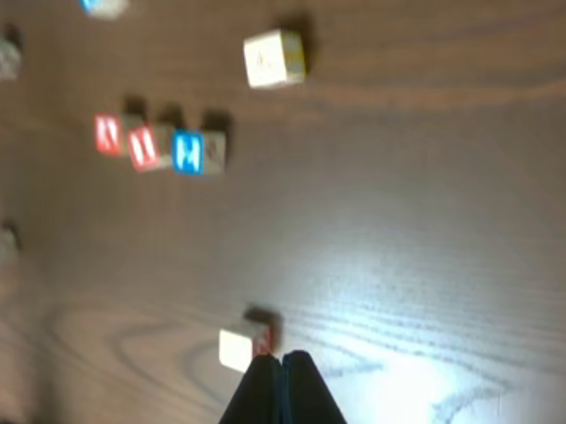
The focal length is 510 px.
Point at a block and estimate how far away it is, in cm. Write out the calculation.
Position in the image: (273, 49)
Edges: (247, 63), (303, 54)
Span in pixels = √((303 − 247)² + (63 − 54)²) = 57 px
Actual span ≈ 4.0 cm
Depth = focal length × actual span ÷ span in pixels = 510 × 4.0 ÷ 57 = 35.8 cm
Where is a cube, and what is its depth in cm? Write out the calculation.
Position in the image: (201, 145)
Edges: (172, 152), (224, 152)
Span in pixels = 224 − 172 = 52 px
Actual span ≈ 4.1 cm
Depth = focal length × actual span ÷ span in pixels = 510 × 4.1 ÷ 52 = 40.2 cm
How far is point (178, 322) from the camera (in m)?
0.477
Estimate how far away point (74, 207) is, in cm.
52.8
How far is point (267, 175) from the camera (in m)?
0.400
